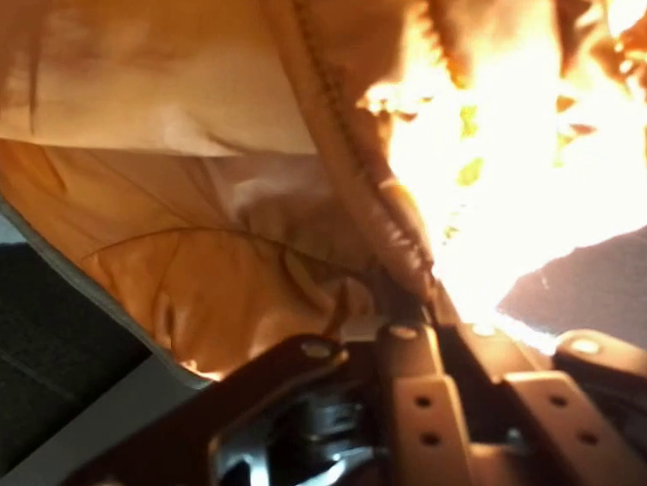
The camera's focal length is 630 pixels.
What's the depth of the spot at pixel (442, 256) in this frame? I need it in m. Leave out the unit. 0.140
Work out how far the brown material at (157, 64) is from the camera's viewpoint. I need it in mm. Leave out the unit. 141
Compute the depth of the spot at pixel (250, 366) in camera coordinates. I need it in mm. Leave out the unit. 115
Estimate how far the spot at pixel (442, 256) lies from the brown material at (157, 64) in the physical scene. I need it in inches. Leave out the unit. 3.0
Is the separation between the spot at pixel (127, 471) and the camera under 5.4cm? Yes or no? no
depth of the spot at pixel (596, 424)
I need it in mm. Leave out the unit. 95
